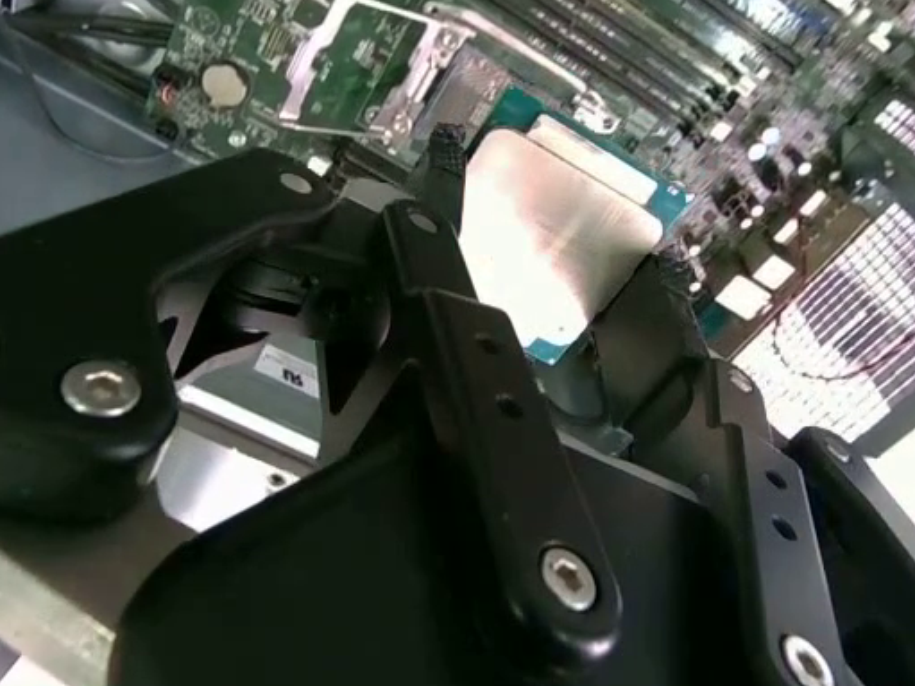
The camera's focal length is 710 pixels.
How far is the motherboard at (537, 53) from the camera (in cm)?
29.4
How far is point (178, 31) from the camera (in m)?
0.319
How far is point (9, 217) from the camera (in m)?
0.255
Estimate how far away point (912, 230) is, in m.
0.295
